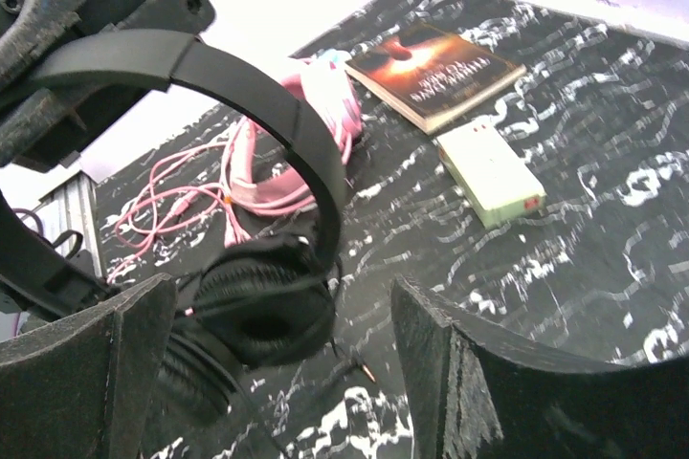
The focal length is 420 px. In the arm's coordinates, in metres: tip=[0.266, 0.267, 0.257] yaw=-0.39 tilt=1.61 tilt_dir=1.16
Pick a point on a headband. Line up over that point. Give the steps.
Headband: at (111, 57)
Where the gripper would land: (402, 452)
Offset right in the picture ≈ -0.023 m
Offset up in the picture ≈ 0.037 m
Picture right, in the arm's axes = (cos(yaw), sin(yaw)) = (cos(-0.39), sin(-0.39)) = (0.925, -0.380)
Picture up, in the arm's axes = (-sin(yaw), cos(yaw)) = (0.380, 0.925)
Move = offset right × picture right + offset up × picture up = -0.023 × (0.925, -0.380) + 0.037 × (0.380, 0.925) = (-0.007, 0.043) m
Target = tip + move = (0.266, 0.267) + (-0.007, 0.043) = (0.259, 0.310) m
Length of the move = √((-0.007)² + 0.043²) = 0.044 m
Lined up already (within 0.02 m)? 0.044 ≥ 0.02, so no
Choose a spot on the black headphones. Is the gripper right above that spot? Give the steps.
Black headphones: at (260, 320)
Where the gripper would land: (402, 452)
Offset right in the picture ≈ -0.027 m
Offset up in the picture ≈ 0.013 m
Picture right, in the arm's axes = (cos(yaw), sin(yaw)) = (cos(-0.39), sin(-0.39)) = (0.925, -0.380)
Picture up, in the arm's axes = (-sin(yaw), cos(yaw)) = (0.380, 0.925)
Move = offset right × picture right + offset up × picture up = -0.027 × (0.925, -0.380) + 0.013 × (0.380, 0.925) = (-0.020, 0.022) m
Target = tip + move = (0.266, 0.267) + (-0.020, 0.022) = (0.246, 0.289) m
Length of the move = √((-0.020)² + 0.022²) = 0.030 m
Lined up (within 0.02 m)? 0.030 ≥ 0.02, so no
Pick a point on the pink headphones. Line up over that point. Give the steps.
Pink headphones: at (277, 196)
Where the gripper would land: (402, 452)
Offset right in the picture ≈ -0.095 m
Offset up in the picture ≈ 0.289 m
Picture right, in the arm's axes = (cos(yaw), sin(yaw)) = (cos(-0.39), sin(-0.39)) = (0.925, -0.380)
Picture up, in the arm's axes = (-sin(yaw), cos(yaw)) = (0.380, 0.925)
Move = offset right × picture right + offset up × picture up = -0.095 × (0.925, -0.380) + 0.289 × (0.380, 0.925) = (0.022, 0.303) m
Target = tip + move = (0.266, 0.267) + (0.022, 0.303) = (0.288, 0.570) m
Length of the move = √(0.022² + 0.303²) = 0.304 m
Lined up already (within 0.02 m)? 0.304 ≥ 0.02, so no
